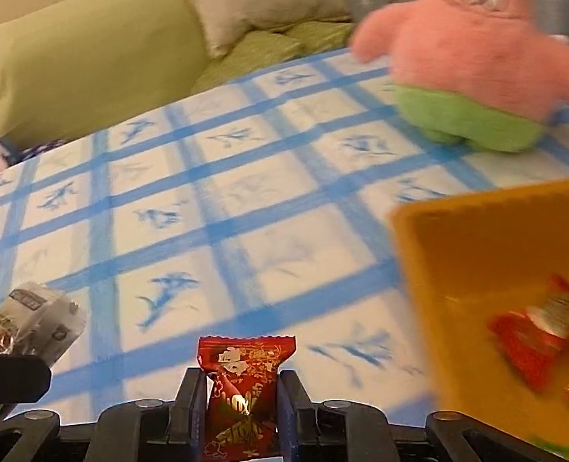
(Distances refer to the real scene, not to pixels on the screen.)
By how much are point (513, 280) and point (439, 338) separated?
0.411 feet

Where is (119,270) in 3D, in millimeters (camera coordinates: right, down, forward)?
(-146, 34, 429)

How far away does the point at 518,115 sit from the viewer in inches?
16.10

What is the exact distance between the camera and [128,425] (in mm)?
83

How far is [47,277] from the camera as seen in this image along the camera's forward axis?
0.440m

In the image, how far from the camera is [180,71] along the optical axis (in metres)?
1.414

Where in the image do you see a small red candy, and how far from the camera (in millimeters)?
(242, 396), 129 millimeters

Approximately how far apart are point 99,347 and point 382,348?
20.6 centimetres

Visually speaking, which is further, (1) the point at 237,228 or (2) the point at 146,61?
(2) the point at 146,61

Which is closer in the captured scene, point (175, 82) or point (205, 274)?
point (205, 274)

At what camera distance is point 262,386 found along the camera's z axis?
0.132m

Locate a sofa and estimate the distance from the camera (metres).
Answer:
(53,72), 1.303 metres

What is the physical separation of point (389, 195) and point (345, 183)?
1.88 inches

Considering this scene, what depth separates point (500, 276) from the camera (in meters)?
0.316

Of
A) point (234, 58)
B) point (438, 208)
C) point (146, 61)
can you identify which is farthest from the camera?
point (146, 61)

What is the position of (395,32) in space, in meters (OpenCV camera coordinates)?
(0.110, -0.193, 0.457)

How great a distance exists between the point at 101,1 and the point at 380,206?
4.205 ft

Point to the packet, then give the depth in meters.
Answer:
(33,325), 0.180 meters

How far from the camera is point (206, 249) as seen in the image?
429 mm

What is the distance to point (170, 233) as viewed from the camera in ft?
1.507
